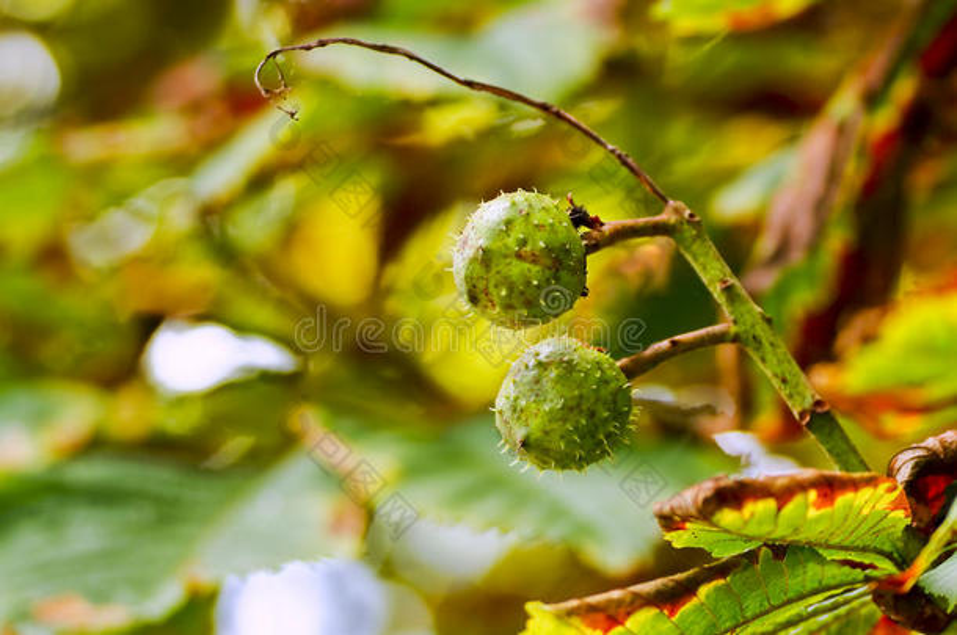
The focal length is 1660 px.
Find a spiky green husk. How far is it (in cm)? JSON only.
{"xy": [564, 405], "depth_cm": 51.7}
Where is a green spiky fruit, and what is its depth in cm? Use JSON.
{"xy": [520, 261], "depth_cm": 50.6}
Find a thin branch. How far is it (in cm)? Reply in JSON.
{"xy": [468, 85], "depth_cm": 52.5}
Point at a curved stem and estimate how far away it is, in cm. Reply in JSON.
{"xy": [687, 245], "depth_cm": 50.4}
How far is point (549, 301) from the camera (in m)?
0.504
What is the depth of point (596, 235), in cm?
50.8
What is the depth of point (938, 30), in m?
0.779
